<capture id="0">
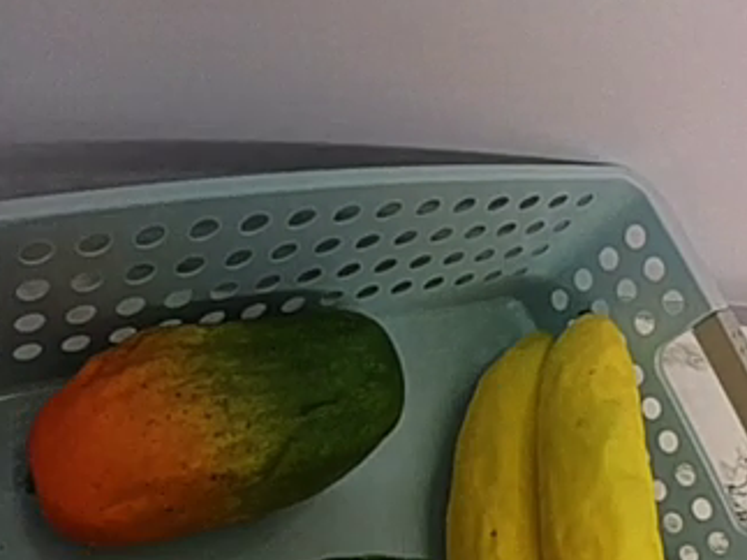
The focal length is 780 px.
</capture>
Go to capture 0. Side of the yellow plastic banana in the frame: right.
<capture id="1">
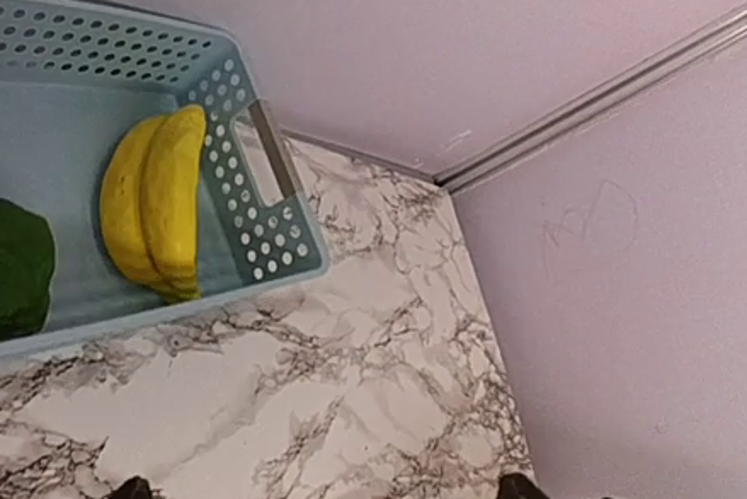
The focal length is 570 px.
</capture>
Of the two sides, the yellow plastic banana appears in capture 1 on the left.
